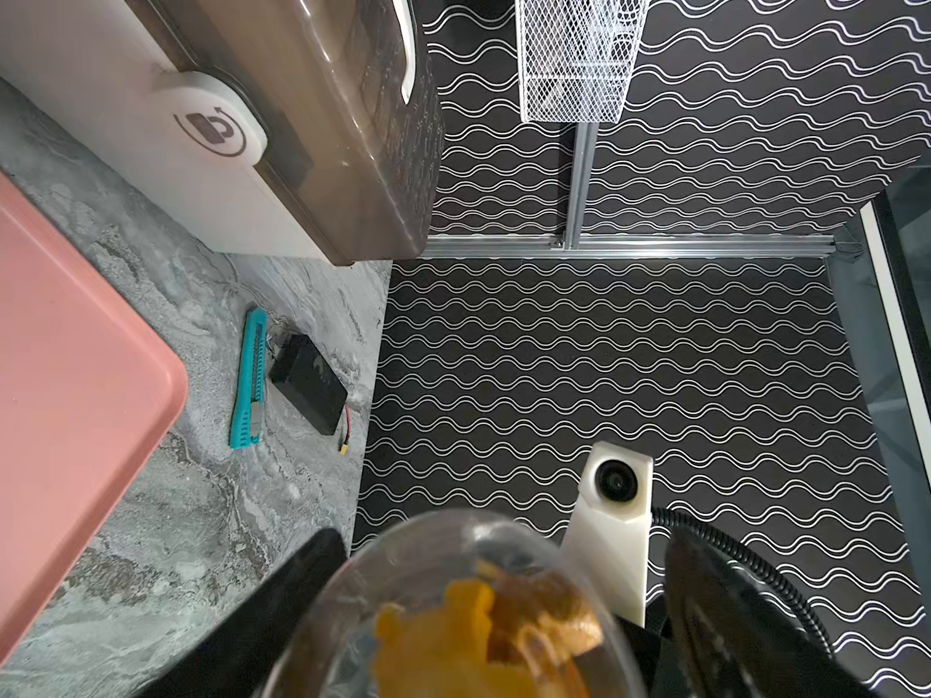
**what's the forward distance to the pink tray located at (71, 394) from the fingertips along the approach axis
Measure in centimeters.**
~15.9 cm

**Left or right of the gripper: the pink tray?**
Left

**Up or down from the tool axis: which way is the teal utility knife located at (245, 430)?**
Down

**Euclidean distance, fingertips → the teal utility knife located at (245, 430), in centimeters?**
~43.0 cm

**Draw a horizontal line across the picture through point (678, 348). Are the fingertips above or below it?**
Below

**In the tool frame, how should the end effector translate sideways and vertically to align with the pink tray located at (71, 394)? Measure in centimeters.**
Left: 29.9 cm and down: 7.0 cm

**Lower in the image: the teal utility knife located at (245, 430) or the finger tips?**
The finger tips

